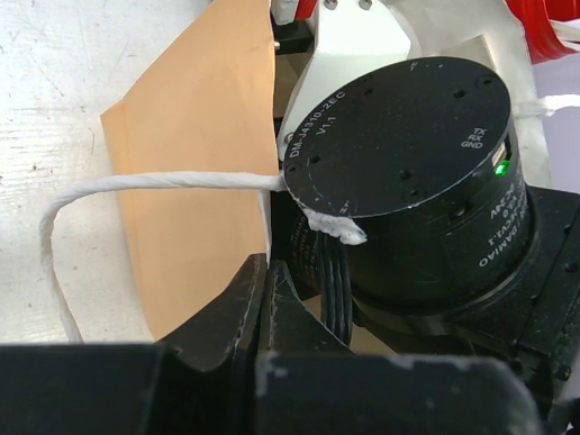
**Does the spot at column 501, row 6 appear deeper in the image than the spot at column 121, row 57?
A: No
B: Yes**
A: No

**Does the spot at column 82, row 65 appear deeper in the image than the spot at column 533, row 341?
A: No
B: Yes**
B: Yes

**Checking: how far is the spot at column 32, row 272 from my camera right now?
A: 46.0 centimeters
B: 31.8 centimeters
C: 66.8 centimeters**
B: 31.8 centimeters

